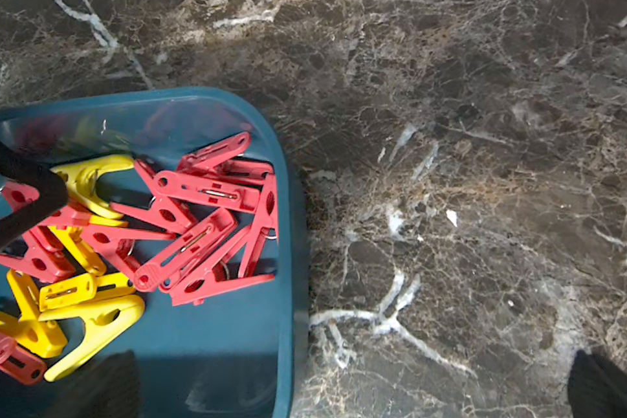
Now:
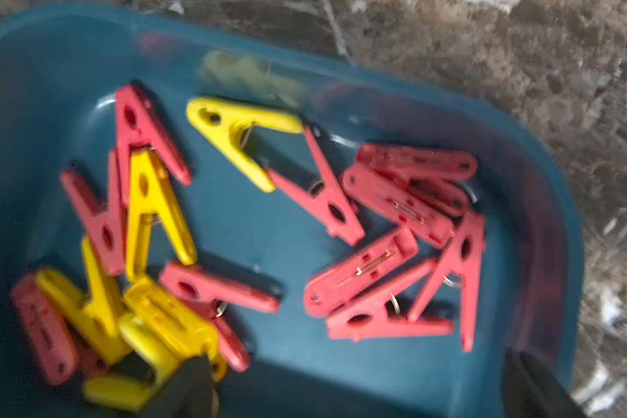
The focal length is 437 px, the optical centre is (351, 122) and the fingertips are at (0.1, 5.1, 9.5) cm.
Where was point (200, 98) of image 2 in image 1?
[56, 167]
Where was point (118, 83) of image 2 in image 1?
out of view
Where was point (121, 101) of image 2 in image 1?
[8, 190]
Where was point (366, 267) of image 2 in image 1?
[187, 245]
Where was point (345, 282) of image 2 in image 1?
[170, 261]
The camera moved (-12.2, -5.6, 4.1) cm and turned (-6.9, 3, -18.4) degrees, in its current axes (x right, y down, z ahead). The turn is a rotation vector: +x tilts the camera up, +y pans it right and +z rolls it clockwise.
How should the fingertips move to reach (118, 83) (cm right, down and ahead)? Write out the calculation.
In image 1: out of view, so can't triangulate
Depth ≈ 22.8 cm
Right of the camera = (x - centre x) * depth / focal length = (118 - 351) * 22.8 / 437 = -12.2 cm
Down from the camera = (y - centre y) * depth / focal length = (83 - 122) * 22.8 / 437 = -2.0 cm
From the fingertips = (right, down, depth) - fingertips = (-12.2, -2.0, 22.8) - (0.1, 5.1, 9.5) = (-12.3, -7.1, 13.3) cm
Between the fingers? no
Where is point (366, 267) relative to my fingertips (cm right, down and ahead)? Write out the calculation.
In image 1: (187, 245)
Lens distortion: small
With the camera's turn undone = (187, 245) rotated by (6.9, -3, 18.4) degrees = (142, 132)
Shift in x = 142 - 366 = -224 px
Pixels from centre = 142 - 351 = -209 px
Depth = (focal length * move right - pixels from centre * move ahead) / shift = (437 * (-12.2) - (-209) * 4.1) / (-224) = (-5331.4 - (-856.9)) / (-224) = -4474.5 / (-224) = 20.0 cm
Right of the camera ≈ 0.7 cm
Down from the camera ≈ 6.2 cm
From the fingertips = (right, down, depth) - fingertips = (0.7, 6.2, 20.0) - (0.1, 5.1, 9.5) = (0.6, 1.1, 10.5) cm
Between the fingers? no
